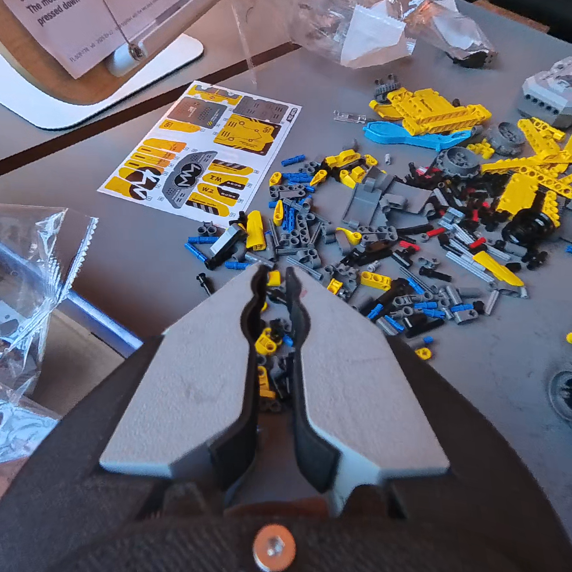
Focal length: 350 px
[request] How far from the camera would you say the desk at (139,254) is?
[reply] 10.8 inches
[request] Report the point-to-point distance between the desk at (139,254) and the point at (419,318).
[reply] 8.4 inches
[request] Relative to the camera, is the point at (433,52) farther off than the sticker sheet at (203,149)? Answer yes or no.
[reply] yes
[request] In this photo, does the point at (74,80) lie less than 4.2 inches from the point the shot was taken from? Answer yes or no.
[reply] no
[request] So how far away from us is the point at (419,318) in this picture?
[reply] 9.8 inches
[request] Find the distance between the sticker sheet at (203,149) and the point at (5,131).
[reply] 7.5 inches
